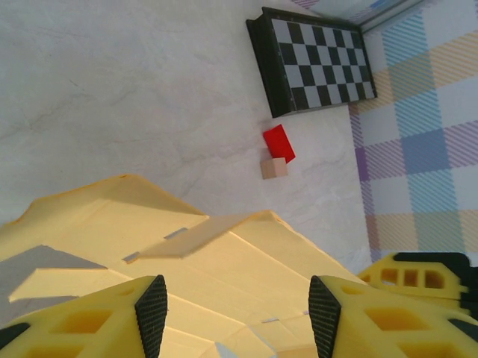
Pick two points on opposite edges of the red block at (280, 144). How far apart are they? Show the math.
Real span ≈ 3.6 cm
Edges: (269, 150), (288, 141)
Apparent span = sqrt((288 - 269)^2 + (150 - 141)^2) = 21 px
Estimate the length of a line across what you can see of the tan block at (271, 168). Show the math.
Real span ≈ 4.1 cm
Edges: (261, 170), (286, 166)
Apparent span = sqrt((286 - 261)^2 + (170 - 166)^2) = 25 px
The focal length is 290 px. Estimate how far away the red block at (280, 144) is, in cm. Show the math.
Depth = focal length * real span / apparent span = 290 * 3.6 / 21 = 49.7 cm
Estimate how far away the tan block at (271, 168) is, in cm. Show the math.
Depth = focal length * real span / apparent span = 290 * 4.1 / 25 = 47.6 cm
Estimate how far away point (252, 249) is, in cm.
17.1
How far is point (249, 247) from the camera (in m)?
0.169
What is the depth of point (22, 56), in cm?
29.6
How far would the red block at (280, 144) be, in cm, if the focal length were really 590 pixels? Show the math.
Depth = focal length * real span / apparent span = 590 * 3.6 / 21 = 101.1 cm
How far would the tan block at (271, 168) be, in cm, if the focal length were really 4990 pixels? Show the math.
Depth = focal length * real span / apparent span = 4990 * 4.1 / 25 = 818.4 cm
